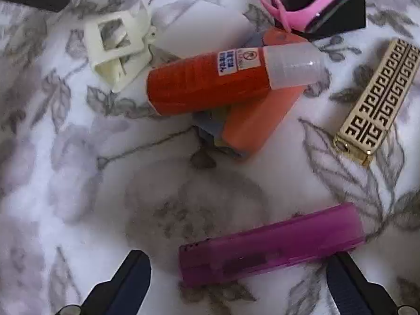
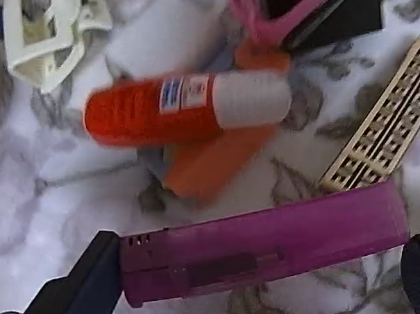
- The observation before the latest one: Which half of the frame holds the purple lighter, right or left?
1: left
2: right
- 2: right
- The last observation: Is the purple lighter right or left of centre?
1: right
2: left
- 1: right
